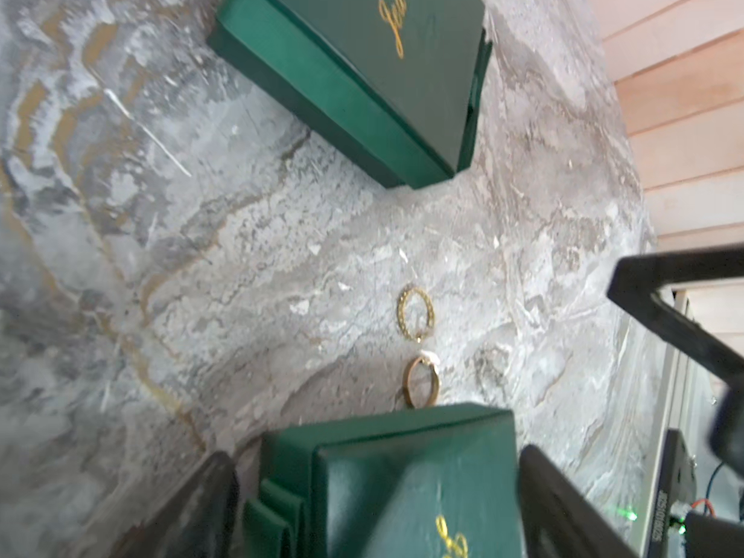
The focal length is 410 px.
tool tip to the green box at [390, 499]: 0.8 centimetres
